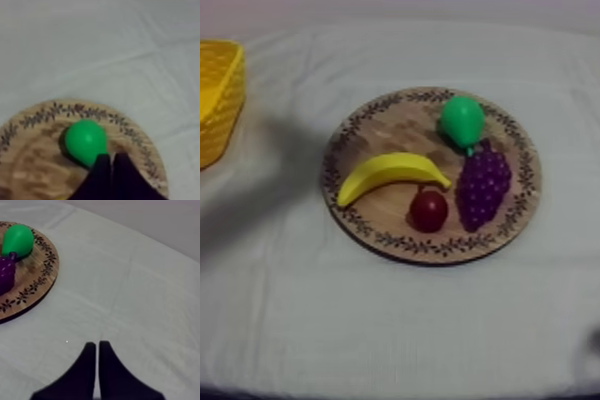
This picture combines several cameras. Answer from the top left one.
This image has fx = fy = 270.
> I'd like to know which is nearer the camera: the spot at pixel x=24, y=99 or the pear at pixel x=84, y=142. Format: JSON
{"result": "pear at pixel x=84, y=142"}
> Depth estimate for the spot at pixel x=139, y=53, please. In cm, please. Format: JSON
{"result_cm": 58.6}
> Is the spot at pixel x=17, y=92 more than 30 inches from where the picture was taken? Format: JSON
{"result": false}
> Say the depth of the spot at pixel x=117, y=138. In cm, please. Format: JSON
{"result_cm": 48.2}
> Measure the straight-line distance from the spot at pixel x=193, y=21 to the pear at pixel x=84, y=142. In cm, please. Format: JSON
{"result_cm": 47.7}
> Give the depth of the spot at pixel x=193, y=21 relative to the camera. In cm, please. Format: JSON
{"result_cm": 68.3}
